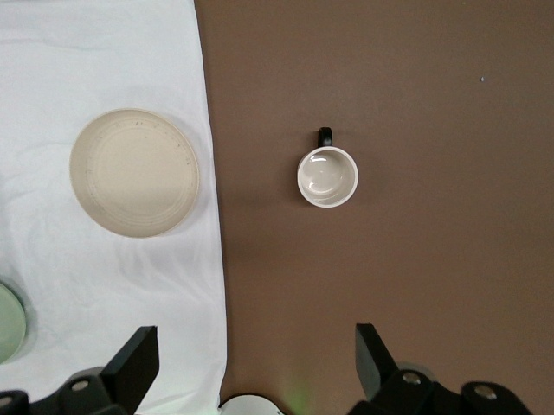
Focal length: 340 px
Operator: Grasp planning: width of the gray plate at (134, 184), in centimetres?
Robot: About 22.6 cm, judging by the image.
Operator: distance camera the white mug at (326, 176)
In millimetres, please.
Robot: 605 mm, roughly.
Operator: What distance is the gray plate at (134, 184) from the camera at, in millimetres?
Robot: It's about 606 mm away.
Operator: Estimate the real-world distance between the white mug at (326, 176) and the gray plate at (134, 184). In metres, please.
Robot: Looks like 0.348 m.
